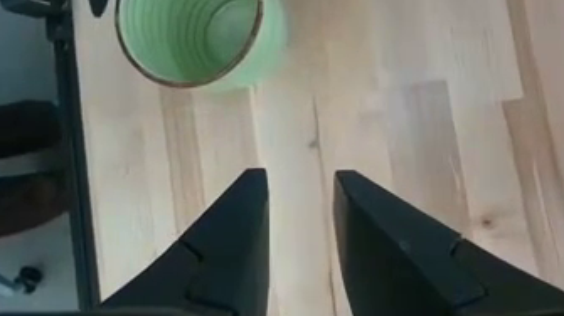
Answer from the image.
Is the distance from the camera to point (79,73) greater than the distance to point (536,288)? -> yes
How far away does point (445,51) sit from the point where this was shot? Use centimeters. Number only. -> 35.5
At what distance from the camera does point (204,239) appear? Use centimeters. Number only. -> 7.5
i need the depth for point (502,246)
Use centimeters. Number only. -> 35.2
